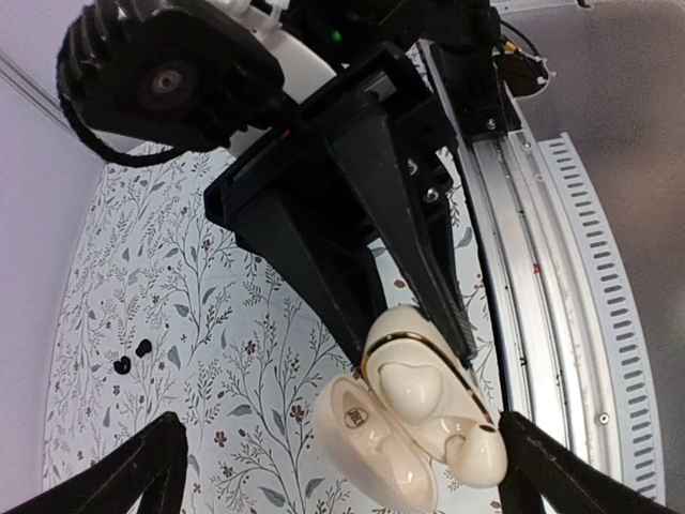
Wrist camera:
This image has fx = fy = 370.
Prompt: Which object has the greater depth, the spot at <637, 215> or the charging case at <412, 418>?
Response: The spot at <637, 215> lies farther out.

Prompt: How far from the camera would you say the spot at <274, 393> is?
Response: Somewhere near 0.336 m.

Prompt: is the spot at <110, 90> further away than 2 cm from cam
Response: yes

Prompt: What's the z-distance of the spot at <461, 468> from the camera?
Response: Its depth is about 0.083 m.

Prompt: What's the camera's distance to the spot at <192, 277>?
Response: 0.442 m.

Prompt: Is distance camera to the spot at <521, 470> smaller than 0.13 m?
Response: yes

